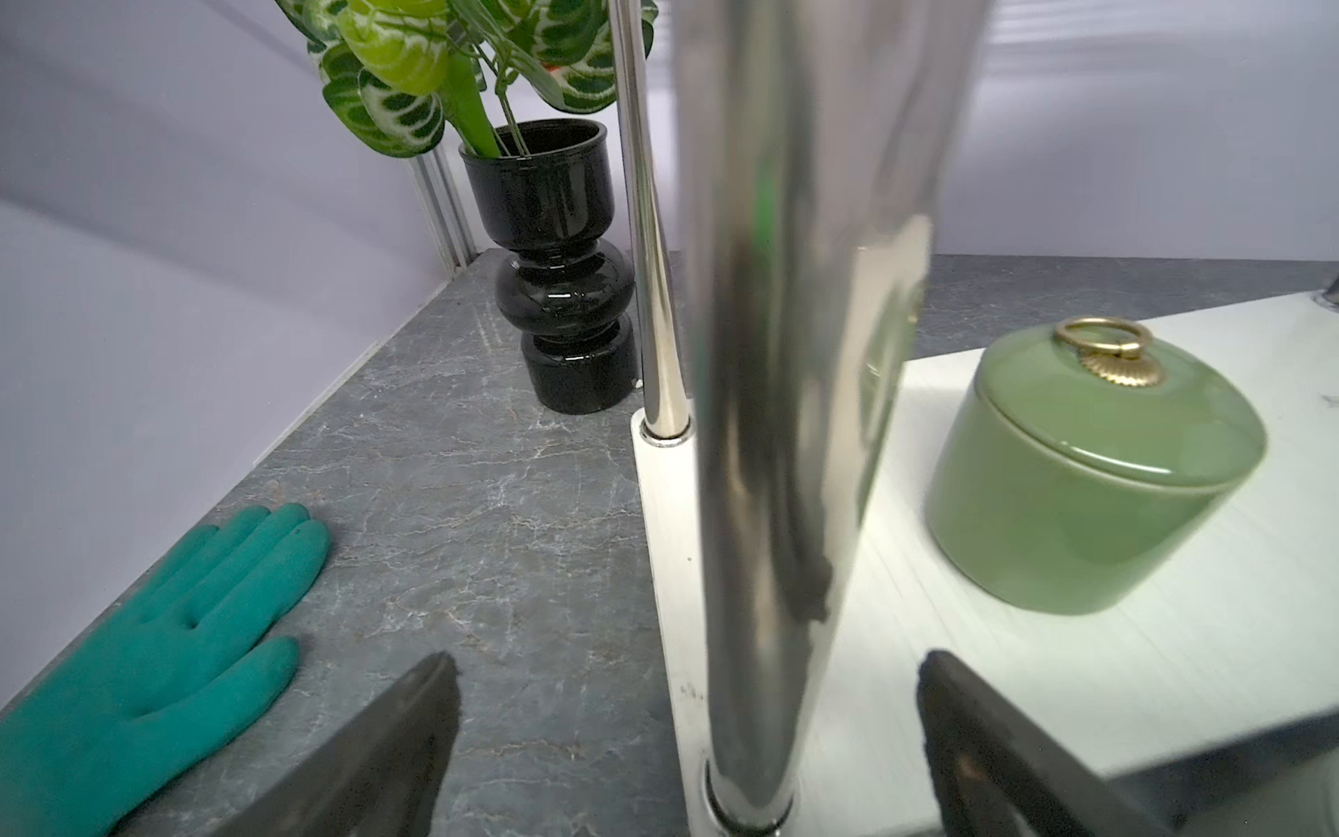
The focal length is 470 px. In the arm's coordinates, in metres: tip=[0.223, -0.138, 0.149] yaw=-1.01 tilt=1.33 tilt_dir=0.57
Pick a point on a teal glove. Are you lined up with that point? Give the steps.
Teal glove: pixel (164, 684)
Spot straight below the gripper: (683, 786)
Error right in the image: about -0.251 m
Error up in the image: about 0.053 m
Image right, in the arm's axes = (cos(yaw), sin(yaw)) = (cos(-1.01), sin(-1.01)) = (0.532, -0.847)
Image up, in the arm's axes = (-sin(yaw), cos(yaw)) = (0.847, 0.532)
Move = error right * image right + error up * image up = -0.251 * (0.532, -0.847) + 0.053 * (0.847, 0.532) = (-0.089, 0.241) m
Goal = tip + move = (0.223, -0.138) + (-0.089, 0.241) = (0.134, 0.103) m
Distance to move = sqrt((-0.089)^2 + 0.241^2) = 0.257 m
Lined up (within 0.02 m)? 0.257 >= 0.02, so no
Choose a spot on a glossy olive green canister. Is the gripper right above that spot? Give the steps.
Glossy olive green canister: pixel (1090, 460)
Spot straight below the gripper: (683, 786)
Error right in the image: about 0.121 m
Error up in the image: about 0.056 m
Image right, in the arm's axes = (cos(yaw), sin(yaw)) = (cos(-1.01), sin(-1.01)) = (0.532, -0.847)
Image up, in the arm's axes = (-sin(yaw), cos(yaw)) = (0.847, 0.532)
Move = error right * image right + error up * image up = 0.121 * (0.532, -0.847) + 0.056 * (0.847, 0.532) = (0.112, -0.073) m
Goal = tip + move = (0.223, -0.138) + (0.112, -0.073) = (0.335, -0.211) m
Distance to move = sqrt(0.112^2 + (-0.073)^2) = 0.134 m
Lined up (within 0.02 m)? 0.134 >= 0.02, so no
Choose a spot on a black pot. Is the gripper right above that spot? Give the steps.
Black pot: pixel (546, 196)
Spot straight below the gripper: (683, 786)
Error right in the image: about -0.076 m
Error up in the image: about 0.251 m
Image right, in the arm's axes = (cos(yaw), sin(yaw)) = (cos(-1.01), sin(-1.01)) = (0.532, -0.847)
Image up, in the arm's axes = (-sin(yaw), cos(yaw)) = (0.847, 0.532)
Move = error right * image right + error up * image up = -0.076 * (0.532, -0.847) + 0.251 * (0.847, 0.532) = (0.172, 0.198) m
Goal = tip + move = (0.223, -0.138) + (0.172, 0.198) = (0.395, 0.060) m
Distance to move = sqrt(0.172^2 + 0.198^2) = 0.262 m
Lined up (within 0.02 m)? 0.262 >= 0.02, so no
